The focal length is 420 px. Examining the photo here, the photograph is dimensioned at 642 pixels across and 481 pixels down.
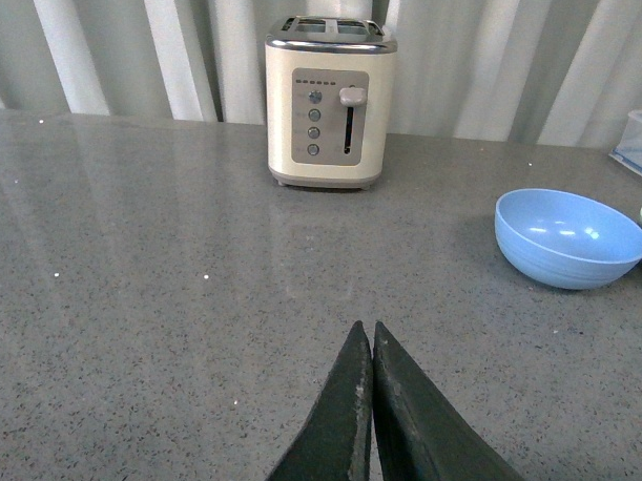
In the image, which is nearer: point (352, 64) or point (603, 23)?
point (352, 64)

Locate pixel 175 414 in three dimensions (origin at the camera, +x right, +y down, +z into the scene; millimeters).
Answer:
(-93, 112, 267)

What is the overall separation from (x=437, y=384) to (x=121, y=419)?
0.21 meters

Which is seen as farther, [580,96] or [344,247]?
[580,96]

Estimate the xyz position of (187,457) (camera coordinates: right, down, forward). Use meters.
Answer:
(-0.079, 0.128, 0.244)

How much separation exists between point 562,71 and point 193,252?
0.66m

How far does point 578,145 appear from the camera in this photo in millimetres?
751

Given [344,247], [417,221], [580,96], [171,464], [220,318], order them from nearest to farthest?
[171,464] < [220,318] < [344,247] < [417,221] < [580,96]

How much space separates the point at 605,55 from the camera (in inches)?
25.74

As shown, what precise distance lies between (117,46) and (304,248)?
565 millimetres

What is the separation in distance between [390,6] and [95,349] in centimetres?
60.7

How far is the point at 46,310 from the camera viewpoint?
341mm

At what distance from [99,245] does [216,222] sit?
0.12 meters

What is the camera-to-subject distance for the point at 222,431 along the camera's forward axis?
25.9 centimetres

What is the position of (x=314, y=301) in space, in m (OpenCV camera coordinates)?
(-0.005, 0.054, 0.365)

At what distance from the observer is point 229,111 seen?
759 millimetres

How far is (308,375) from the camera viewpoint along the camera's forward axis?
0.977 ft

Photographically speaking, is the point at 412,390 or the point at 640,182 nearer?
the point at 412,390

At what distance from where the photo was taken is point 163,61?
715 millimetres

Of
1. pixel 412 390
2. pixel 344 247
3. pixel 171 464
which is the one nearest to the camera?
pixel 412 390

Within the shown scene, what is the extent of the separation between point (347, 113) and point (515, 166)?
12.96 inches

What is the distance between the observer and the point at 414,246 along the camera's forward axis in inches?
17.60

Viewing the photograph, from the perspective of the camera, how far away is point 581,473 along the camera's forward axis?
0.25 metres
